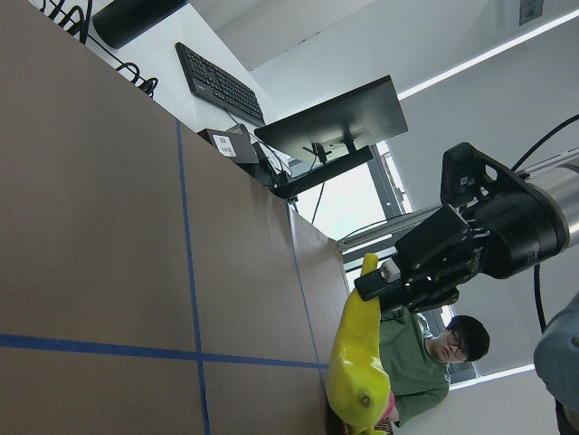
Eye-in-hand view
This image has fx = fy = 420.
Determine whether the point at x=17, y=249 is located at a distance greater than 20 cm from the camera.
yes
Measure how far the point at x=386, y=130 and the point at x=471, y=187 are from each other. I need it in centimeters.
about 79.3 cm
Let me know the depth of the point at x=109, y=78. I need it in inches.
about 23.0 in
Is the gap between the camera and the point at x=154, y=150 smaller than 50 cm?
no
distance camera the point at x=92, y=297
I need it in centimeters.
about 42.3 cm
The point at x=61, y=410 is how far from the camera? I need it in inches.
about 13.8 in
